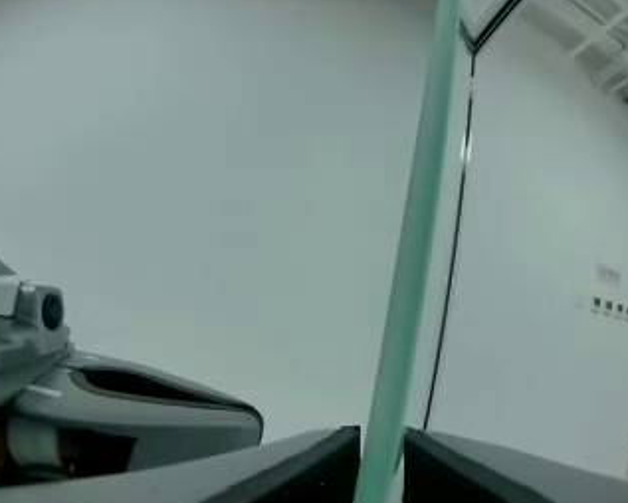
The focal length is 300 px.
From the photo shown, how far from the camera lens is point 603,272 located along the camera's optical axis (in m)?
1.232

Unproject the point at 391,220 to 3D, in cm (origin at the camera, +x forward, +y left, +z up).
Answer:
(111.9, -29.0, 12.2)

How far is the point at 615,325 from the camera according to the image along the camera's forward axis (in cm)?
119.1

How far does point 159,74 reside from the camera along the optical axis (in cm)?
114.1

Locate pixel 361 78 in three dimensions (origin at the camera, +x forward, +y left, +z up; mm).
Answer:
(1209, -175, 751)

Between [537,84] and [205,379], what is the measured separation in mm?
2269

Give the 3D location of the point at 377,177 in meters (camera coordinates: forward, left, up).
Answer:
(1.141, -0.238, 0.293)

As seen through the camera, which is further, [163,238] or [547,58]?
[547,58]

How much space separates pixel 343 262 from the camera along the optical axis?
1082 mm

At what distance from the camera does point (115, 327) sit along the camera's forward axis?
993 millimetres

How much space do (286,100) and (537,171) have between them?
4.199ft

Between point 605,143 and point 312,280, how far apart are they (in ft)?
6.929

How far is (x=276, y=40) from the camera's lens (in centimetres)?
121.2

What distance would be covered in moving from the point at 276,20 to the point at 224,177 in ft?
2.601

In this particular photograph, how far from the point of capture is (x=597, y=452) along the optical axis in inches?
41.68

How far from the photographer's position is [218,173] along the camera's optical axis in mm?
1105

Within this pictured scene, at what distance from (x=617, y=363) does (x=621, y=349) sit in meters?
0.096

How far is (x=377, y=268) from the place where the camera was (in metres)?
1.085

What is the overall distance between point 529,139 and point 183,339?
185.7 cm
